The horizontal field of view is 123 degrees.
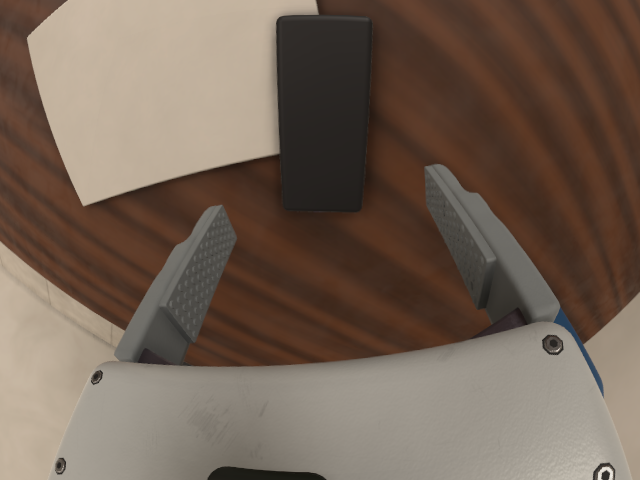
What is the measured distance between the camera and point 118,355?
0.07m

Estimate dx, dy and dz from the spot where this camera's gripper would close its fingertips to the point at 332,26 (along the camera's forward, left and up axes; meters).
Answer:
(0.002, -0.006, 0.110)

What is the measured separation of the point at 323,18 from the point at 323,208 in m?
0.13

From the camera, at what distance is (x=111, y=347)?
173.0cm

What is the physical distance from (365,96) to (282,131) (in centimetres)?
5.9

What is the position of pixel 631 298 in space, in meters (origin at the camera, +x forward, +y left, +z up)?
(0.298, -0.528, -0.099)

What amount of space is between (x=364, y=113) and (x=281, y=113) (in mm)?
53

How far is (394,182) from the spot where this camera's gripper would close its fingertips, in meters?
0.10

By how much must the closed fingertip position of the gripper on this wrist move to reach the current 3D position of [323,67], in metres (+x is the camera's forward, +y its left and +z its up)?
(0.017, 0.000, 0.088)

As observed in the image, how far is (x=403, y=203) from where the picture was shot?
23.2 centimetres

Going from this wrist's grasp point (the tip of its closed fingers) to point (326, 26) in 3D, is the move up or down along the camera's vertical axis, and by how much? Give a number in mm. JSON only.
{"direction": "up", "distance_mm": 110}

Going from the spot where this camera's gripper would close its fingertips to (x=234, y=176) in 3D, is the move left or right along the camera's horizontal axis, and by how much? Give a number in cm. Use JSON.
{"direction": "left", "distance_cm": 6.9}

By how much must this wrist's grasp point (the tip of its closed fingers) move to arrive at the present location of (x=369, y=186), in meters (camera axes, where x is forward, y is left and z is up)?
(0.080, -0.036, 0.023)

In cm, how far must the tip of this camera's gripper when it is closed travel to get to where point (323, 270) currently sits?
13.7

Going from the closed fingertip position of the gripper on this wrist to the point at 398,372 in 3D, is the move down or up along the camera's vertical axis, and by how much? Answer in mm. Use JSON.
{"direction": "down", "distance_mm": 39}

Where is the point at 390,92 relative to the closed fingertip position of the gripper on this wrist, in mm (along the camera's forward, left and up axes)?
(39, -47, 84)

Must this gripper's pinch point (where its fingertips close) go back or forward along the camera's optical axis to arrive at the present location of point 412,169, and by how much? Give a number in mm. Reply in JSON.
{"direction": "forward", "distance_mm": 70}

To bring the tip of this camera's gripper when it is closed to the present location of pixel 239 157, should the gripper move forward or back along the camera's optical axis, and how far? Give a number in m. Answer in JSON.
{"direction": "forward", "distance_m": 0.062}

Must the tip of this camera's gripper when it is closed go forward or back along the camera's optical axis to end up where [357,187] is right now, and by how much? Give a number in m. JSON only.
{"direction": "forward", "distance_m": 0.062}

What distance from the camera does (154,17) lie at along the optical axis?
0.476ft
